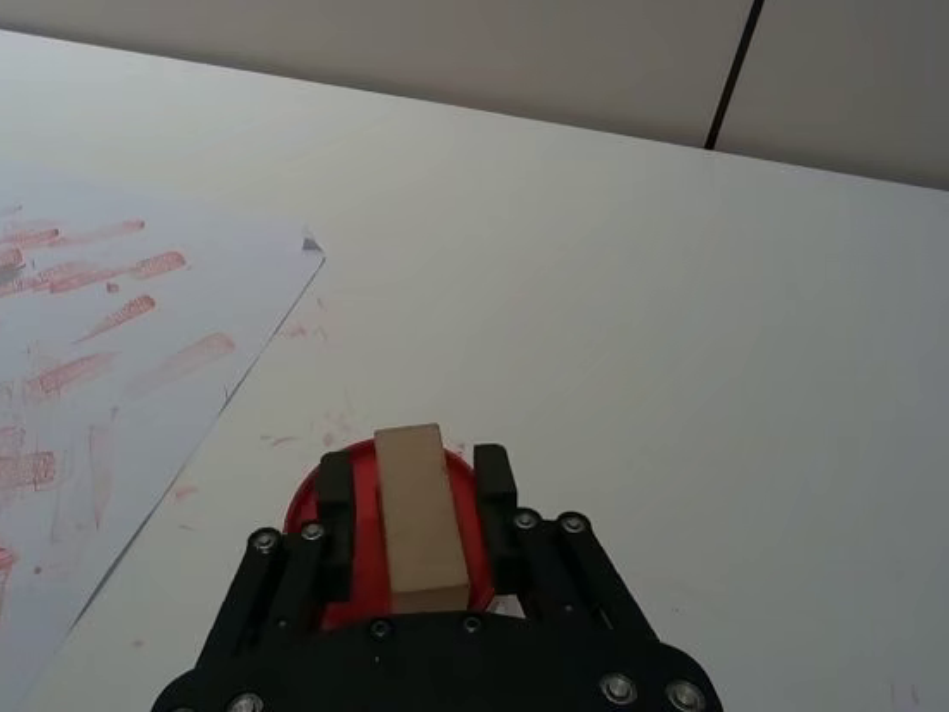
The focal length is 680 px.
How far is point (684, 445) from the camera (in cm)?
24.1
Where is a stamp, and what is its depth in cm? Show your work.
Pixel: (419, 526)
Opposite edges: (385, 523), (455, 515)
Span in pixels = sqrt((455 - 385)^2 + (523 - 515)^2) = 70 px
Physical span: about 1.6 cm
Depth = focal length * physical span / span in pixels = 680 * 1.6 / 70 = 15.5 cm
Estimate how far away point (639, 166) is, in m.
0.357
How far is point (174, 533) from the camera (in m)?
0.215
